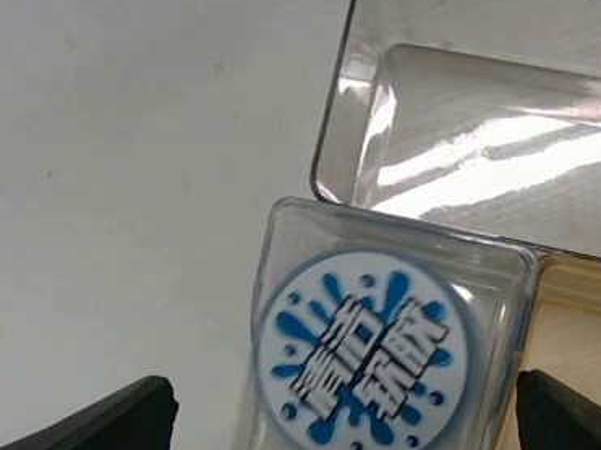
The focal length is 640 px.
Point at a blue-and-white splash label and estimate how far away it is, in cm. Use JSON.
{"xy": [360, 343], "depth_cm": 17.7}
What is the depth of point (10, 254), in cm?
27.5
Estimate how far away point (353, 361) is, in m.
0.177
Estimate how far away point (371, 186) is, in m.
0.253
